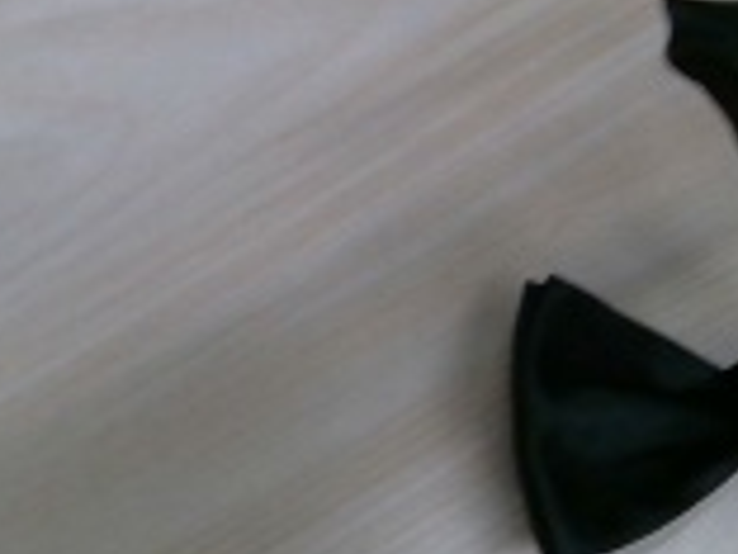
Estimate depth: point (707,286).
A: 39 centimetres
B: 21 centimetres
B
How much distance separates the camera from point (21,343)?
A: 8 centimetres
B: 12 centimetres
C: 17 centimetres
C
Estimate the camera's range to point (21,82).
A: 9 centimetres
B: 5 centimetres
C: 18 centimetres
D: 36 centimetres
C
From the camera, how far is point (683,480)?
A: 19 centimetres
B: 40 centimetres
C: 87 centimetres
D: 9 centimetres
A
Point (295,504) closer than 41 centimetres to the lens?
A: Yes
B: No
A
